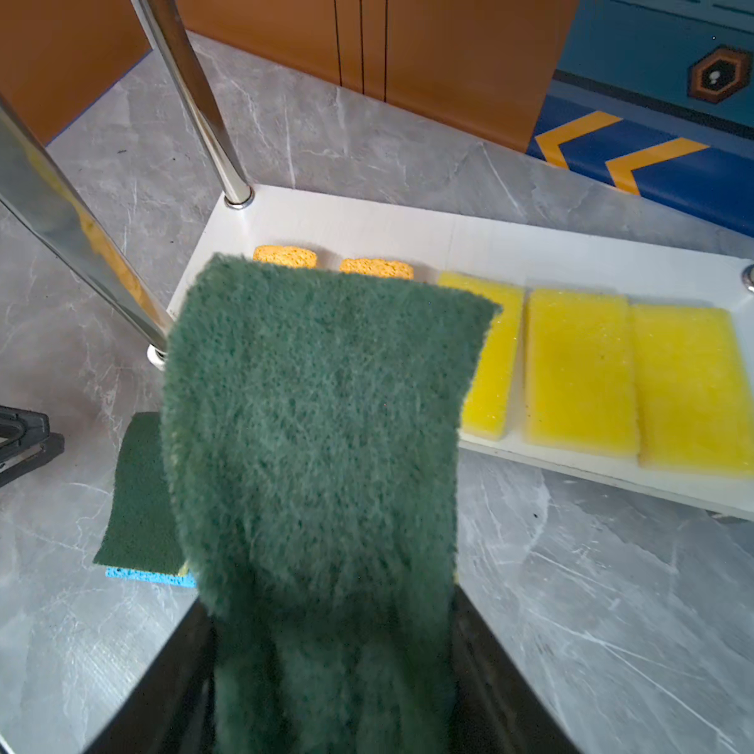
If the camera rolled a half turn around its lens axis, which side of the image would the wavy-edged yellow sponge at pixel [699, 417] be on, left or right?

left

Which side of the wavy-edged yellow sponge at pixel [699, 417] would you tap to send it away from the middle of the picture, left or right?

left

